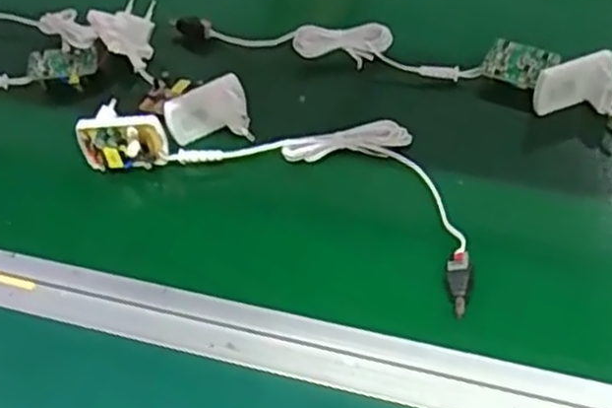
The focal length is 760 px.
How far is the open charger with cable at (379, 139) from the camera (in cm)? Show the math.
Endpoints: (75, 122), (471, 283)
Physical size: about 29.5 cm
Size in pixels = sqrt((471 - 75)^2 + (283 - 122)^2) = 427 px
Distance from the camera = focal length * physical size / size in pixels = 760 * 29.5 / 427 = 52.5 cm
